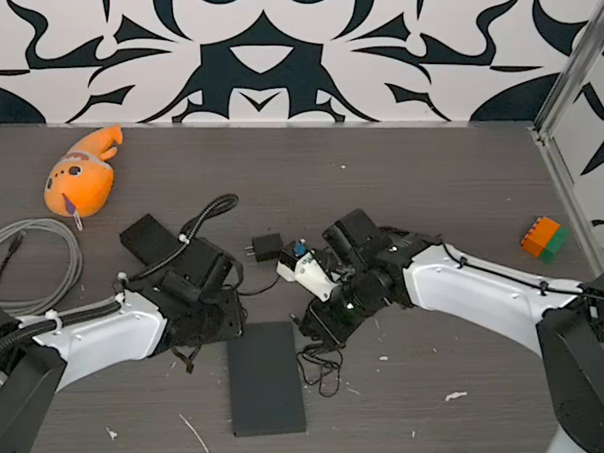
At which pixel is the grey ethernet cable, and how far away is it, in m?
(26, 266), 1.027 m
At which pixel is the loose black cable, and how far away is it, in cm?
(18, 236), 105.2 cm
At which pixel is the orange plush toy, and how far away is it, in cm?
(79, 187), 103.5 cm
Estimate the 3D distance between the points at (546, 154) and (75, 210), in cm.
95.7
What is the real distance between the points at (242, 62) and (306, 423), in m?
0.668
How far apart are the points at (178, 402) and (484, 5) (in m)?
0.857
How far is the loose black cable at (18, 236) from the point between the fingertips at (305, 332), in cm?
51.8
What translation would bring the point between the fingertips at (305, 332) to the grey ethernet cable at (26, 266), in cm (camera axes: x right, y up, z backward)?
-45.8, 8.4, -11.4
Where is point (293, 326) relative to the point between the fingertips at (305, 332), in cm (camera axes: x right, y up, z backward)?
-1.7, 0.6, -0.9
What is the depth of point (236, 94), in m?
1.231
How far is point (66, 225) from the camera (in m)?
1.055
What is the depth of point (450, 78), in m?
1.216
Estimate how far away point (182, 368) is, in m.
0.773
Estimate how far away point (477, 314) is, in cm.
59.3
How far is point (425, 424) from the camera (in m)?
0.863
